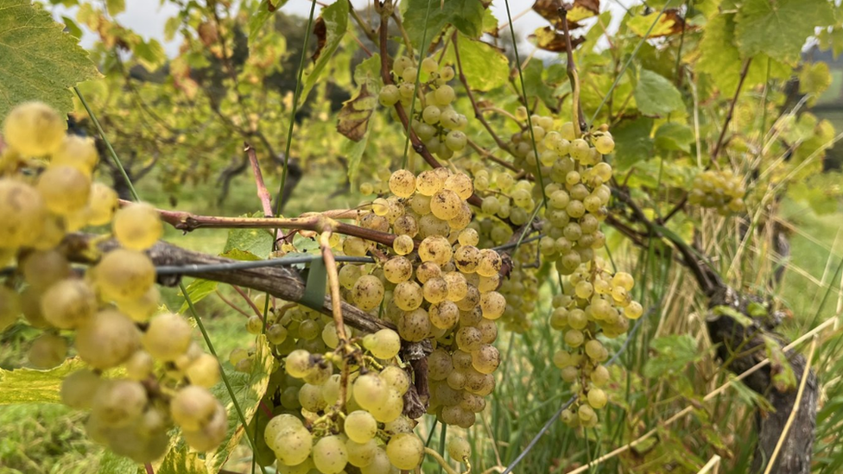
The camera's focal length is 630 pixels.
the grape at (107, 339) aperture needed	14 millimetres
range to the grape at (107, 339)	162 millimetres
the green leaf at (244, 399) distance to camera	295 millimetres
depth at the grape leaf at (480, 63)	553 millimetres
